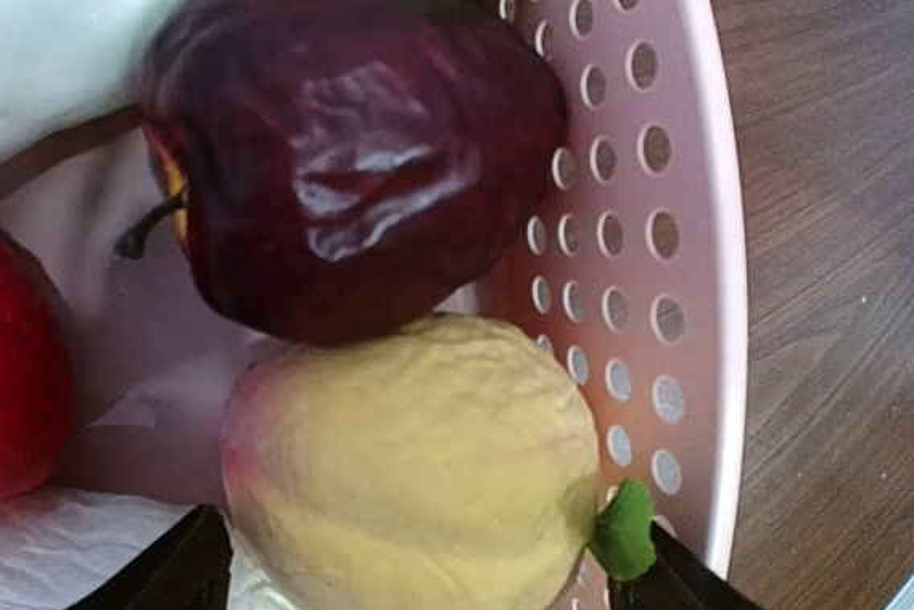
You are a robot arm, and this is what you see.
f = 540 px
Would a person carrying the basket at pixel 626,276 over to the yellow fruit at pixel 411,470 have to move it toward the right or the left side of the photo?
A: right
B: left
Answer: B
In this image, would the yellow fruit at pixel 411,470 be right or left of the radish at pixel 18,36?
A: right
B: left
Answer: A
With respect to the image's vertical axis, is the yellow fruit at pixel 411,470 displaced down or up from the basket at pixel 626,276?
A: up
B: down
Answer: B
